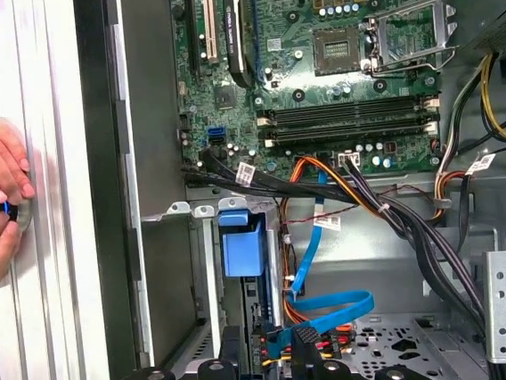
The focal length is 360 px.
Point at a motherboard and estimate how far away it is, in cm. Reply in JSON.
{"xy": [283, 81], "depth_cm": 34.4}
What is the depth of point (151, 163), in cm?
27.7
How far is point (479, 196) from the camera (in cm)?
25.7
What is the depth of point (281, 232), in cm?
29.1
